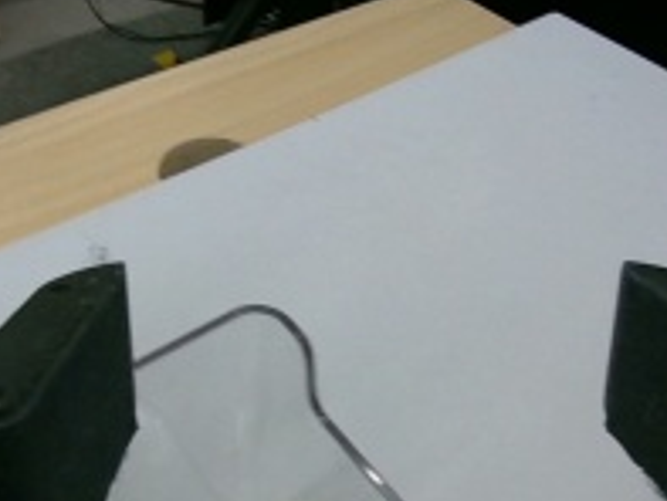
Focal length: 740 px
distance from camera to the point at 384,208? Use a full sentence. The point at 384,208 is at a depth of 0.318 m.
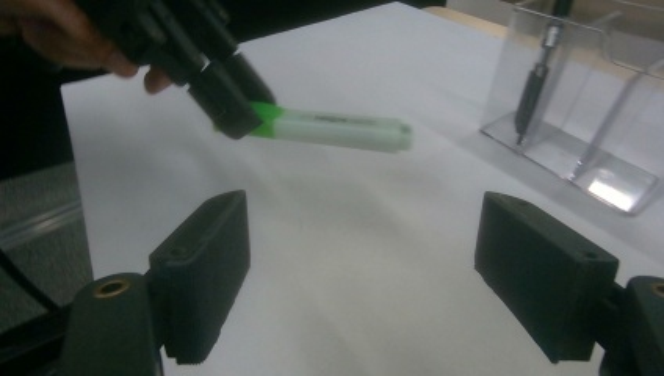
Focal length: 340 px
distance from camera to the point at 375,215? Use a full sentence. The point at 375,215 is at a depth of 0.233 m.
